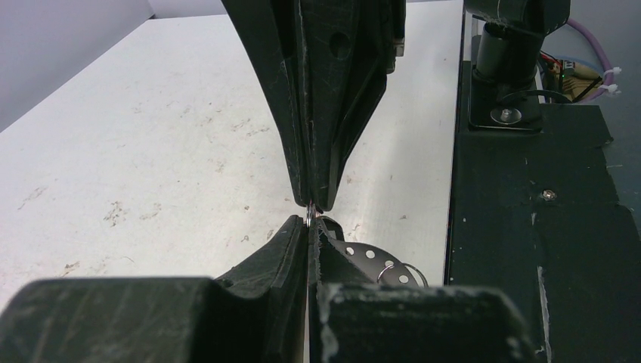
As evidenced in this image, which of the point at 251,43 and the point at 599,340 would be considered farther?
the point at 599,340

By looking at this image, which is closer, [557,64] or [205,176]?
[205,176]

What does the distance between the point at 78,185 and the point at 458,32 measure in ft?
1.873

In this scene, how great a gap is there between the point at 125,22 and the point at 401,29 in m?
0.837

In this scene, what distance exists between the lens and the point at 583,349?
20.9 cm

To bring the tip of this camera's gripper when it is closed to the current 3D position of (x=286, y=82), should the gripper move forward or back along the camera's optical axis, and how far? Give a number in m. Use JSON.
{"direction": "back", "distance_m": 0.018}

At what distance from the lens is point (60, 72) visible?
0.650 meters

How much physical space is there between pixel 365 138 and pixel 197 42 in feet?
1.480

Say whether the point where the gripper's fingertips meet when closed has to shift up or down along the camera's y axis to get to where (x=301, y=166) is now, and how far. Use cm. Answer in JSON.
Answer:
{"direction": "up", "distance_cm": 2.5}

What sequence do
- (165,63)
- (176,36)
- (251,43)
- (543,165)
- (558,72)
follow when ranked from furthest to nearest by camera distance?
(176,36) → (165,63) → (558,72) → (543,165) → (251,43)

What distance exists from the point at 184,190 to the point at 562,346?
1.197 feet

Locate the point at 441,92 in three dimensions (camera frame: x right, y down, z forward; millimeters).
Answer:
(152, -115, 404)

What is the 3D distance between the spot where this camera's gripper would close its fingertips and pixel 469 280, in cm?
16.8

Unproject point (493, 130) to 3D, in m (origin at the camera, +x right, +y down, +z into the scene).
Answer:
(0.185, -0.058, 0.344)

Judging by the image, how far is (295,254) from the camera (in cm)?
9.9

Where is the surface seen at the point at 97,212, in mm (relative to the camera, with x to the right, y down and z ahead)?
(-256, 31, 374)

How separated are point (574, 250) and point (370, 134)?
0.218 meters

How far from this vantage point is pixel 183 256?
312 millimetres

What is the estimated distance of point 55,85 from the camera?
0.643 meters

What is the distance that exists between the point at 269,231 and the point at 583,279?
9.97 inches

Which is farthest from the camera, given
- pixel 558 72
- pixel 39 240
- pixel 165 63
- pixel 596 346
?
pixel 165 63

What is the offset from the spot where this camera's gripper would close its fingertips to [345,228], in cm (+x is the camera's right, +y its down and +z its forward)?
(2.9, 2.2, 15.1)

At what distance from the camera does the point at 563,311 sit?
224 millimetres

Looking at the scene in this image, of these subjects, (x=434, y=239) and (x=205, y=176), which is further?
(x=205, y=176)

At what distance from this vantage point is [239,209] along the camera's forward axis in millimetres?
338

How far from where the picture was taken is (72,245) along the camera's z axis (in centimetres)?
34.7

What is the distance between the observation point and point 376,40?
138mm
